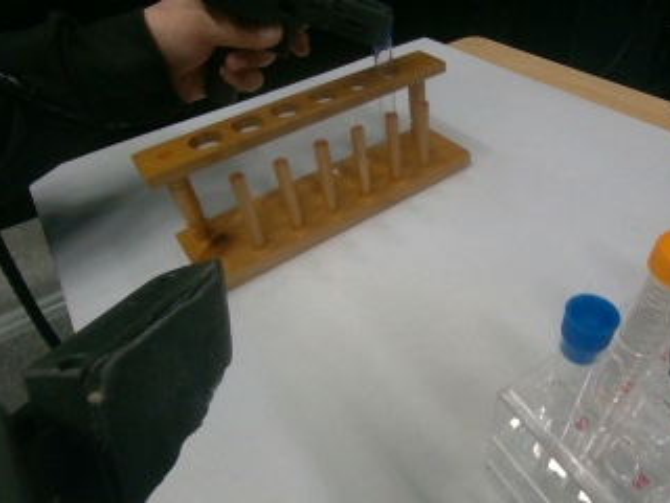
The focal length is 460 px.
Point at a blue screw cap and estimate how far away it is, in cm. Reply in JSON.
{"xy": [591, 321], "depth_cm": 13.8}
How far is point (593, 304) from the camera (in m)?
0.143
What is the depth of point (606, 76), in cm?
146.8
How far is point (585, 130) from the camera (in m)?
0.438
